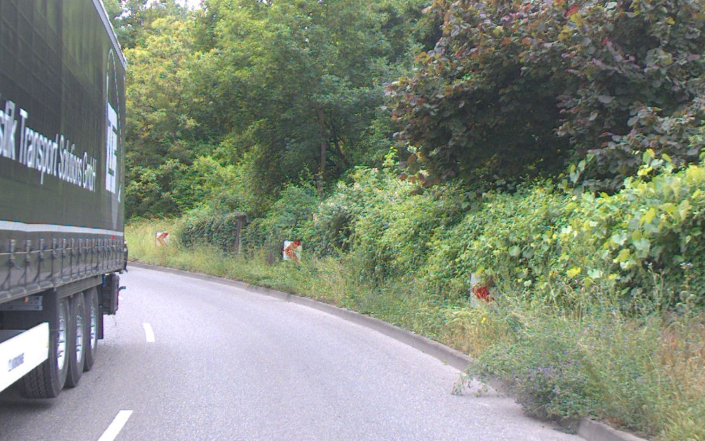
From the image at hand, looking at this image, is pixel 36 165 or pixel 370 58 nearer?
pixel 36 165

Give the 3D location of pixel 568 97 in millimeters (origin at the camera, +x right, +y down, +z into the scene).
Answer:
(2853, -1546, 13454)

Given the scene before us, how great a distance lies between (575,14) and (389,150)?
48.2ft

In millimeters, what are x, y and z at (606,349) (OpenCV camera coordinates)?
(1929, 932, 7710)

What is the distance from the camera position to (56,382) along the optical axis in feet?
32.5

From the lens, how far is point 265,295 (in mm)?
26001

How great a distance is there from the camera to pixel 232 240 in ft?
113

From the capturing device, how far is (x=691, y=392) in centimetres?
773

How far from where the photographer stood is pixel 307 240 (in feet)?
90.8

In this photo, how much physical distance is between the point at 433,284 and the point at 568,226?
428cm

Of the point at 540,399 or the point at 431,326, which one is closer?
the point at 540,399

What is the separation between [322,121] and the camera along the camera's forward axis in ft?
101

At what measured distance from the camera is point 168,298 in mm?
24537

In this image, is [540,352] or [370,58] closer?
[540,352]

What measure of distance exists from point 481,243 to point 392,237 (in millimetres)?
5783

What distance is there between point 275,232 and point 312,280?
5.97m

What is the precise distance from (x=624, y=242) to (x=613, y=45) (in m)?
3.21

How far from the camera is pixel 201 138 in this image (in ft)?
166

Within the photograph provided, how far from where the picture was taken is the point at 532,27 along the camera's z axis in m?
14.5

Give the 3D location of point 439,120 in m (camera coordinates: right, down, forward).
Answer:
(1.36, -1.48, 15.93)

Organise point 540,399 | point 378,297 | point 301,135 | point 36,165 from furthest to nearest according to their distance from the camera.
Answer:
point 301,135, point 378,297, point 540,399, point 36,165

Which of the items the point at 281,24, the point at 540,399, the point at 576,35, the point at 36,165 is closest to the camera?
the point at 36,165

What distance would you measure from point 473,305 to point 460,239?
10.4ft
